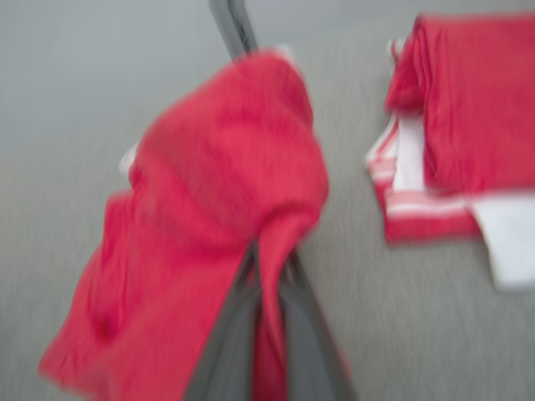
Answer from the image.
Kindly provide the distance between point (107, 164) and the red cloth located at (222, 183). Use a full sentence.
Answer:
The real-world distance between point (107, 164) and the red cloth located at (222, 183) is approximately 28.9 centimetres.
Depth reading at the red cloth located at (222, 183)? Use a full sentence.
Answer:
The distance from the camera to the red cloth located at (222, 183) is 9.9 centimetres.
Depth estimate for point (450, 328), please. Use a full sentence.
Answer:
The z-distance from the camera to point (450, 328) is 12.9 centimetres.
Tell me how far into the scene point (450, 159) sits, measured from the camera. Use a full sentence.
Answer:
The estimated depth of point (450, 159) from the camera is 15.8 centimetres.
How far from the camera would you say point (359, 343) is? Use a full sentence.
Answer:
The camera depth at point (359, 343) is 13.8 centimetres.
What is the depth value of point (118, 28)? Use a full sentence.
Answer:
The range from the camera to point (118, 28) is 60.6 centimetres.
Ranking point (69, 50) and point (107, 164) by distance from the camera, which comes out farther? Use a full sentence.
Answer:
From the camera's viewpoint, the farther of point (69, 50) and point (107, 164) is point (69, 50).
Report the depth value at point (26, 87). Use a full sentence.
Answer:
The camera depth at point (26, 87) is 69.4 centimetres.
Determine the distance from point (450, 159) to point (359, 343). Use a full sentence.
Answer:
The estimated distance from point (359, 343) to point (450, 159) is 11.5 centimetres.
